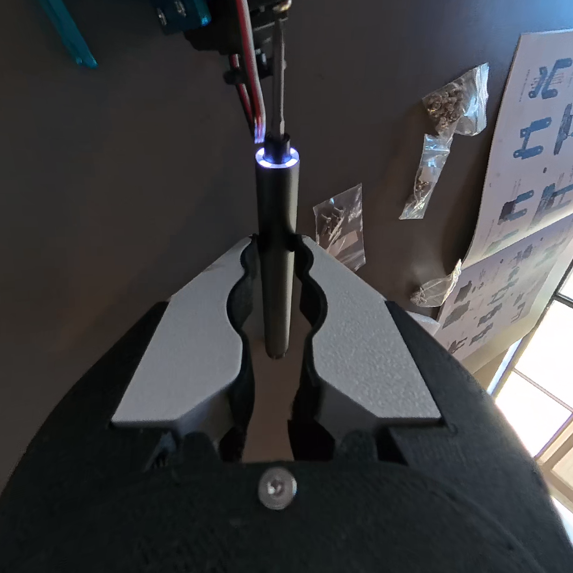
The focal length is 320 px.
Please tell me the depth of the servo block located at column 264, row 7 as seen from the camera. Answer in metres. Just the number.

0.078

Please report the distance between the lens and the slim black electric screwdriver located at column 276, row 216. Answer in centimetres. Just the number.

12.6

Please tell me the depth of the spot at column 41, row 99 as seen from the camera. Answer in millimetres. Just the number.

104

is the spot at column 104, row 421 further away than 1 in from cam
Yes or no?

Yes.

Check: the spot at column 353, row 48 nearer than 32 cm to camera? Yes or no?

Yes.

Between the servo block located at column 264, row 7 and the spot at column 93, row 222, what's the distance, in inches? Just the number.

4.2

